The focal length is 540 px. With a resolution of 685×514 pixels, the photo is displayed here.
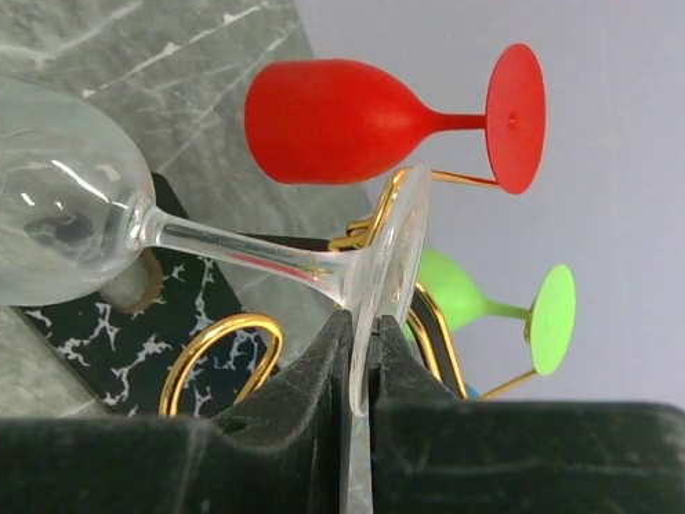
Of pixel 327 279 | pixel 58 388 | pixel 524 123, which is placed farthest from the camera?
pixel 58 388

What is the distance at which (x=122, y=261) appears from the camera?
0.168 meters

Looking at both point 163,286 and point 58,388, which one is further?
point 163,286

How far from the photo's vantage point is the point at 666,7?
0.383 metres

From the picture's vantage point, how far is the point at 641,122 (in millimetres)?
443

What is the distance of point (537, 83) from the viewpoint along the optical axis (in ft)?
0.921

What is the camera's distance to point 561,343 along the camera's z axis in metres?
0.369

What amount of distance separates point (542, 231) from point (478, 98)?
0.160 metres

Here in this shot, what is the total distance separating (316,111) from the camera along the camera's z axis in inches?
12.33

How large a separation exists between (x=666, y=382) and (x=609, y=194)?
0.828 ft

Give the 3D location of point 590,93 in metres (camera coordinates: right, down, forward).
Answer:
(0.215, -0.142, 0.453)

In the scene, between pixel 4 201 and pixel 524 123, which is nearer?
pixel 4 201

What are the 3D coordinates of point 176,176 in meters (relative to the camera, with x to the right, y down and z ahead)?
(-0.140, -0.068, 0.472)

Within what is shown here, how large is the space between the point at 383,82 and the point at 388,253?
0.628 feet

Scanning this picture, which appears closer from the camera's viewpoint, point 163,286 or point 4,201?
point 4,201

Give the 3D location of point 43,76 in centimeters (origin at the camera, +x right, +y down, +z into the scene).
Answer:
(-20.4, -12.3, 38.6)

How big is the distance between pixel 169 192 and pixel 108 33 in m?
0.125

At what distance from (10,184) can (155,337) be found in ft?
1.023

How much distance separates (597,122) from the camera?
46.4 centimetres

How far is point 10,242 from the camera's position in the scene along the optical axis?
153 mm

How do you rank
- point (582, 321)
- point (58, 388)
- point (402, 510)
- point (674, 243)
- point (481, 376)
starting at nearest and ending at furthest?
point (402, 510) < point (58, 388) < point (674, 243) < point (582, 321) < point (481, 376)

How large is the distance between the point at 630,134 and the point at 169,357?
43.6 centimetres

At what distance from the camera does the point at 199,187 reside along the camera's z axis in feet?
1.608
